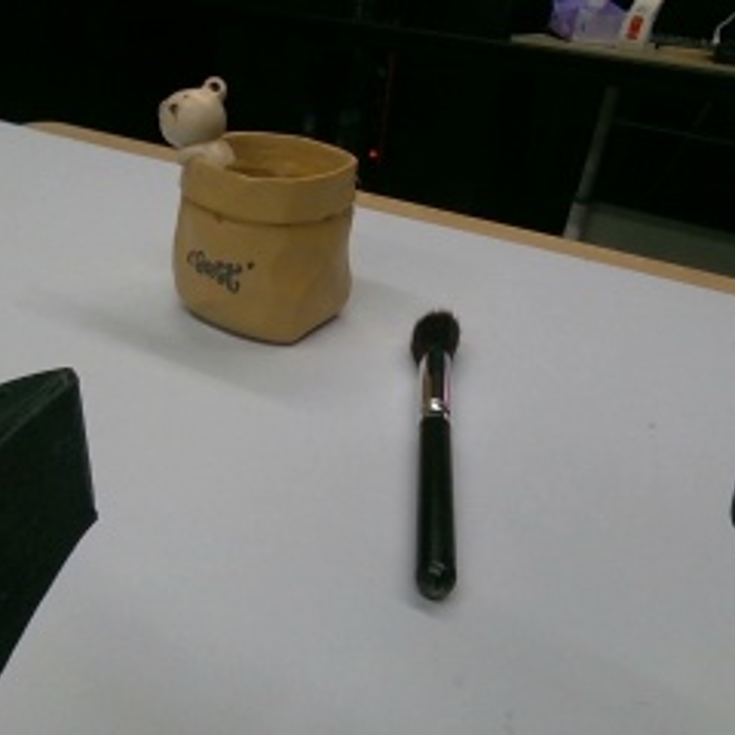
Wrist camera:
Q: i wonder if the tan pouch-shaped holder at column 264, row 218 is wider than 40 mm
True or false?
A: true
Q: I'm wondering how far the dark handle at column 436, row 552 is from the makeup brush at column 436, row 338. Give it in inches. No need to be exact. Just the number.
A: 5
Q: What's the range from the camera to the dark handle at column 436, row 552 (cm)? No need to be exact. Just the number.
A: 19
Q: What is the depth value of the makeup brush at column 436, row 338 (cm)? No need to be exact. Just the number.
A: 29
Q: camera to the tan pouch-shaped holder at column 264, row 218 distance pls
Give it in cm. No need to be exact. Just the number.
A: 27
